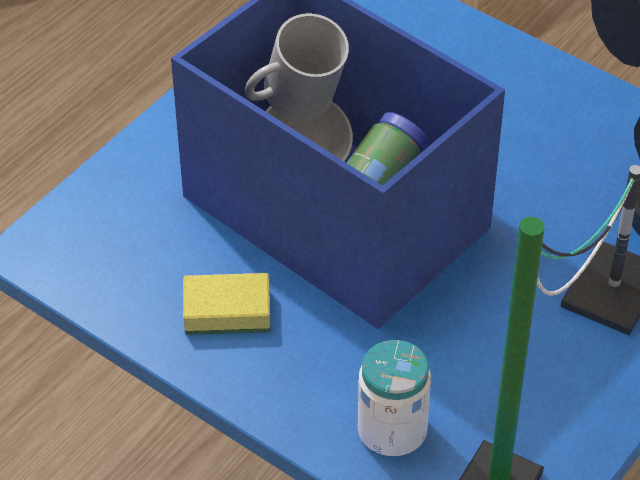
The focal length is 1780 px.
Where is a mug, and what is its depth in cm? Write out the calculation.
Pixel: (306, 53)
Edge pixels: (279, 112), (326, 18)
Apparent size = √((326 − 279)² + (112 − 18)²) = 105 px
True size ≈ 12.0 cm
Distance from the camera = focal length × true size ÷ apparent size = 1780 × 12.0 ÷ 105 = 203.4 cm
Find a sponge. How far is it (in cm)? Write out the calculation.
Pixel: (226, 304)
Edge pixels: (183, 305), (269, 302)
Apparent size = √((269 − 183)² + (305 − 302)²) = 86 px
True size ≈ 9.5 cm
Distance from the camera = focal length × true size ÷ apparent size = 1780 × 9.5 ÷ 86 = 196.6 cm
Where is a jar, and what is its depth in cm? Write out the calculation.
Pixel: (393, 398)
Edge pixels: (358, 397), (429, 397)
Apparent size = 429 − 358 = 71 px
True size ≈ 7.1 cm
Distance from the camera = focal length × true size ÷ apparent size = 1780 × 7.1 ÷ 71 = 178.0 cm
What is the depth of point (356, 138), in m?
2.118
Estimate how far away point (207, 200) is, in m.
2.046
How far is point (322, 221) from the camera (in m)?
1.897
